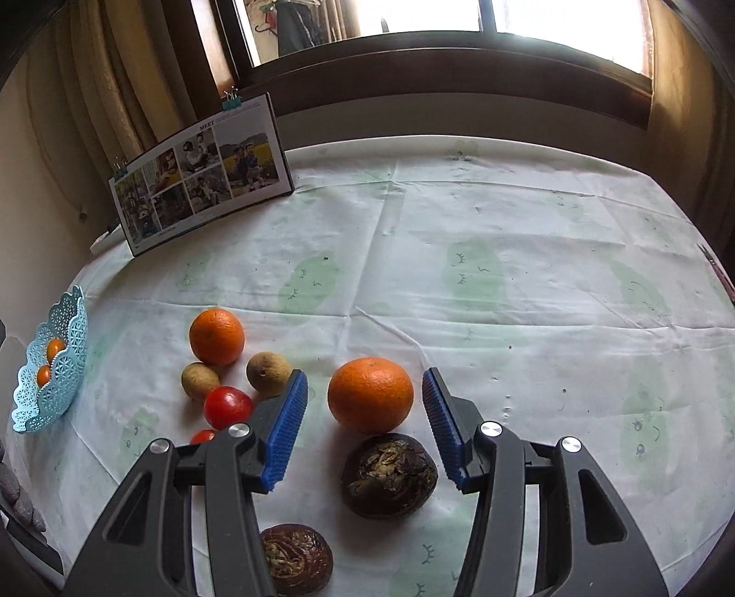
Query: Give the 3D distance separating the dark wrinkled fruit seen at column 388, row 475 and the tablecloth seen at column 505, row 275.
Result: around 153 mm
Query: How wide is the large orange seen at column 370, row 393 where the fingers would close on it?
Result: around 38 mm
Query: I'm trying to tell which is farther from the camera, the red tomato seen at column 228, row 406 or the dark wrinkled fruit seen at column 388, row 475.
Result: the red tomato
